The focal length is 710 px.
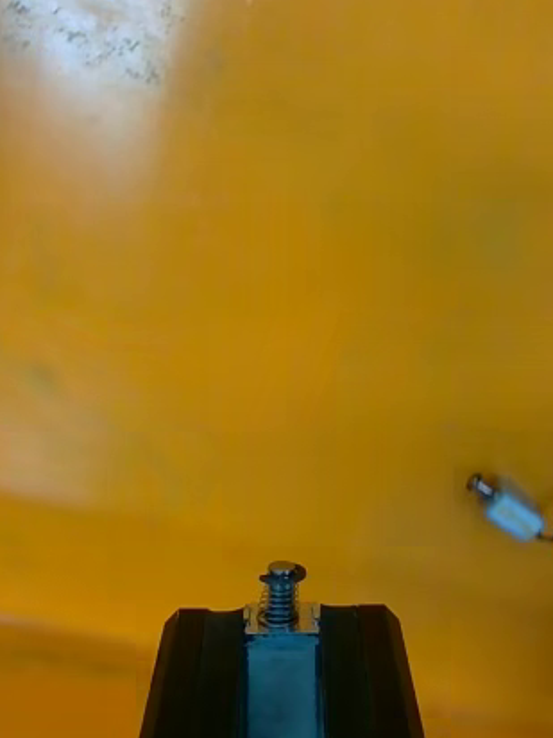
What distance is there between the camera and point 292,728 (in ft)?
0.314

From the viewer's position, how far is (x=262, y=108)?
0.668 feet

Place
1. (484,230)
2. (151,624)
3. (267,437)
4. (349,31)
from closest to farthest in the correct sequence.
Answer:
(349,31) < (484,230) < (267,437) < (151,624)

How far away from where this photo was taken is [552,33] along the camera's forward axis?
196 millimetres

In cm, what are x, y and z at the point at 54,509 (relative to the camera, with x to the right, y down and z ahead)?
(-7.7, 4.8, 25.1)

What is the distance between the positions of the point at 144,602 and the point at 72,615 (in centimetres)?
2.7

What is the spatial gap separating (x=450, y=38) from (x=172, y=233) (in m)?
0.102

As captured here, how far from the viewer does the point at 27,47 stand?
0.197 metres

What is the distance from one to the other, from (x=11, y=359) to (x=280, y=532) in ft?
0.358

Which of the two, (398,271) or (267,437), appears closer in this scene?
(398,271)

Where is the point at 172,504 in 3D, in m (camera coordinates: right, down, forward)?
(-0.036, 0.046, 0.251)

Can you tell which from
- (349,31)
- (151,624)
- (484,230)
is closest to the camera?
(349,31)

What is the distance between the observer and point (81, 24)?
0.639ft

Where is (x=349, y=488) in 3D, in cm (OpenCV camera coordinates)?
(2.6, 4.1, 24.9)

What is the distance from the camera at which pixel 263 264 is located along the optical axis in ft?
0.723

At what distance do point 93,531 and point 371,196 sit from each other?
0.150 metres

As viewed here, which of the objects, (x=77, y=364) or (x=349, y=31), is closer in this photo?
(x=349, y=31)

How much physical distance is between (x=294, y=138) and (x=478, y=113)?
0.056m

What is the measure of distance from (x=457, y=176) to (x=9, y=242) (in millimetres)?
140

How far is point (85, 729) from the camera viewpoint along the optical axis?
0.793 feet

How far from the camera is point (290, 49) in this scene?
0.648 ft

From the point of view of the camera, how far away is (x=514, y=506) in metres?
0.240

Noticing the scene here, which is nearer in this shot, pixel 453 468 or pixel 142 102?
pixel 142 102
